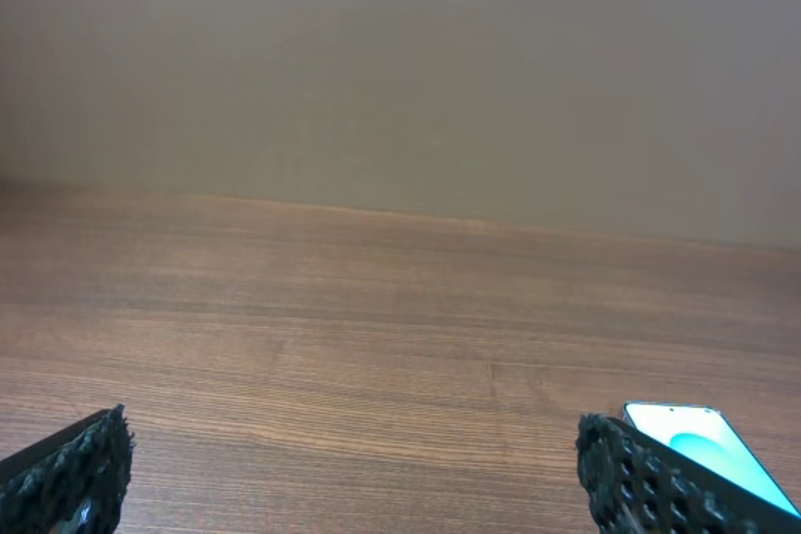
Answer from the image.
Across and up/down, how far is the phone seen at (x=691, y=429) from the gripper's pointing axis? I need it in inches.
right: 8.8 inches, then down: 6.7 inches
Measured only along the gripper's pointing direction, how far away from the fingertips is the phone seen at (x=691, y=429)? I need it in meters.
0.173 meters
